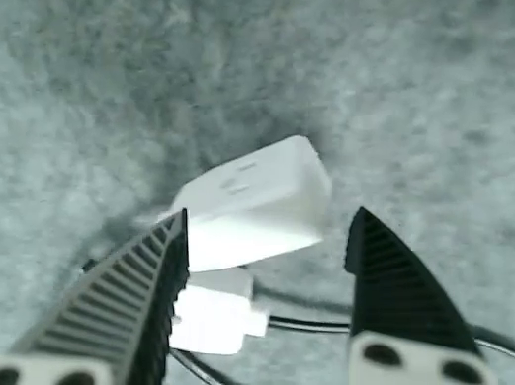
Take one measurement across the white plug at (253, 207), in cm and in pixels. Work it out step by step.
Physical size ≈ 3.5 cm
Opposite edges: (238, 159), (270, 256)
Apparent size = √((270 - 238)² + (256 - 159)²) = 102 px
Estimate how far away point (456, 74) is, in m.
0.14
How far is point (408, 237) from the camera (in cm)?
15.7
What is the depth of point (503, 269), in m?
0.15
